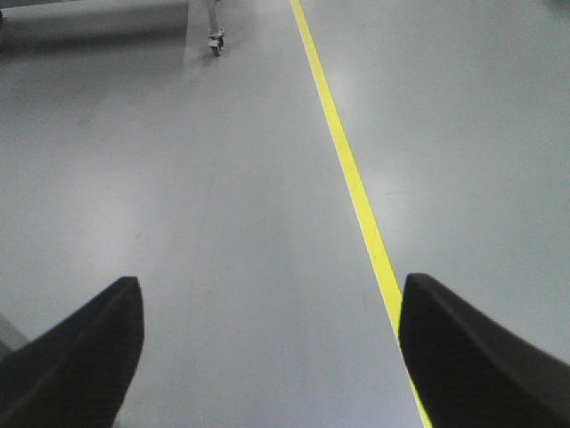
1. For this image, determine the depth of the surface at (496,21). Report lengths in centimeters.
Approximately 234.4 centimeters.
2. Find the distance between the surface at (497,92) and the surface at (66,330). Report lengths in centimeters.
I get 206.3 centimeters.
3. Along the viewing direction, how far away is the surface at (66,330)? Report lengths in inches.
7.3 inches from the camera.
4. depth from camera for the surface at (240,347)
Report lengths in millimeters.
1166 millimeters or so.
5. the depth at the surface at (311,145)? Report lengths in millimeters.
1723 millimeters.
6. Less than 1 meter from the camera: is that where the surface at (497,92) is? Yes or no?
No
